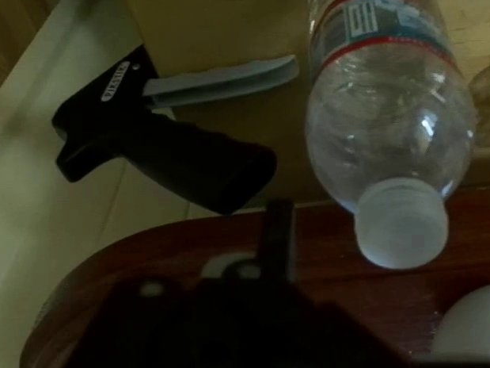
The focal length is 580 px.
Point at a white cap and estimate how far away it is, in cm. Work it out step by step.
Pixel: (401, 224)
Opposite edges: (354, 224), (448, 224)
Span in the image = 448 - 354 = 94 px
Physical span ~ 2.8 cm
Distance = focal length * physical span / span in the image = 580 * 2.8 / 94 = 17.3 cm
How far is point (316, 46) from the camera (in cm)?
22.9
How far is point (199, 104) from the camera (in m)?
0.380
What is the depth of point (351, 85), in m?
0.197
